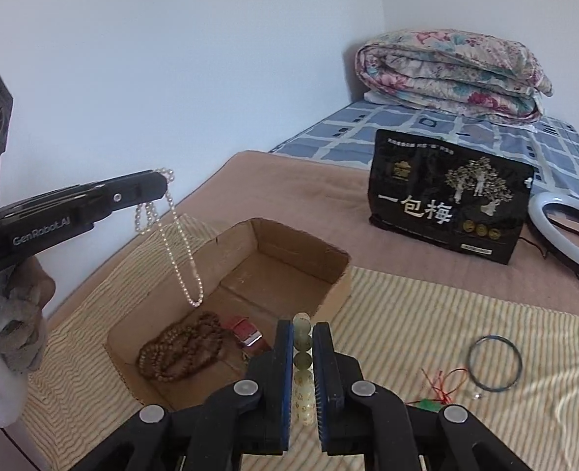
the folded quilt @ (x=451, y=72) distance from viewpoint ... 85.0 cm
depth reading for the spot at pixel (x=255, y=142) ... 78.1 cm
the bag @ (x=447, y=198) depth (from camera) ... 37.9 cm
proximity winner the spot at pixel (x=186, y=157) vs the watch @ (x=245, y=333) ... the watch @ (x=245, y=333)
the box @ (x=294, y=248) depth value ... 39.5 cm
